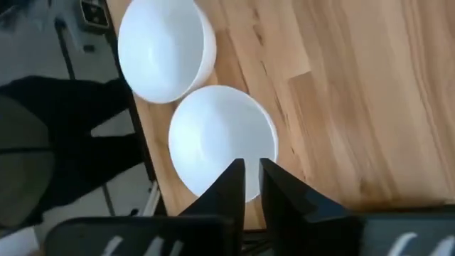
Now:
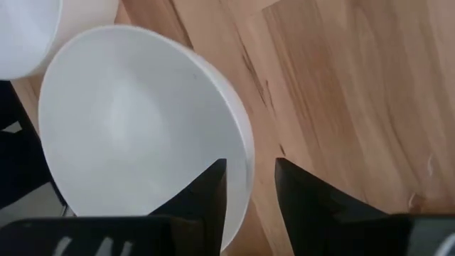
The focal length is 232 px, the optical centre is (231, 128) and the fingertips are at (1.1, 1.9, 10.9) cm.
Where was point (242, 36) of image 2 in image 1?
[276, 90]
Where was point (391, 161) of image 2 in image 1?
[349, 159]
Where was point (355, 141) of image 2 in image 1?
[331, 148]
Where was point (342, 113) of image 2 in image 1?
[324, 133]
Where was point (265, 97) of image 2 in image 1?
[285, 122]
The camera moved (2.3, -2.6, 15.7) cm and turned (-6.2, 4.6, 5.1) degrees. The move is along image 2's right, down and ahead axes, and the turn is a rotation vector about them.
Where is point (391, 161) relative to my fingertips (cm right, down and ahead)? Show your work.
In image 1: (349, 159)
Lens distortion: small
Corrected for the turn = (349, 159) rotated by (6.2, -4.6, -5.1) degrees = (327, 124)
Shift in x = 327 - 391 = -64 px
Pixels from centre = 327 - 231 = 96 px
Depth = (focal length * move right - pixels from centre * move ahead) / shift = (232 * 2.3 - 96 * 15.7) / (-64) = (533.6 - 1507.2) / (-64) = -973.6 / (-64) = 15.2 cm
Right of the camera = (x - centre x) * depth / focal length = (391 - 231) * 15.2 / 232 = 10.5 cm
Down from the camera = (y - centre y) * depth / focal length = (161 - 128) * 15.2 / 232 = 2.2 cm
From the fingertips = (right, down, depth) - fingertips = (10.5, 2.2, 15.2) - (1.1, 1.9, 10.9) = (9.4, 0.3, 4.3) cm
Between the fingers? no
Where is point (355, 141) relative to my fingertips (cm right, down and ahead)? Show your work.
In image 1: (331, 148)
Lens distortion: small
Corrected for the turn = (331, 148) rotated by (6.2, -4.6, -5.1) degrees = (310, 115)
Shift in x = 310 - 355 = -45 px
Pixels from centre = 310 - 231 = 79 px
Depth = (focal length * move right - pixels from centre * move ahead) / shift = (232 * 2.3 - 79 * 15.7) / (-45) = (533.6 - 1240.3) / (-45) = -706.7 / (-45) = 15.7 cm
Right of the camera = (x - centre x) * depth / focal length = (355 - 231) * 15.7 / 232 = 8.4 cm
Down from the camera = (y - centre y) * depth / focal length = (141 - 128) * 15.7 / 232 = 0.9 cm
From the fingertips = (right, down, depth) - fingertips = (8.4, 0.9, 15.7) - (1.1, 1.9, 10.9) = (7.3, -1.0, 4.8) cm
Between the fingers? no
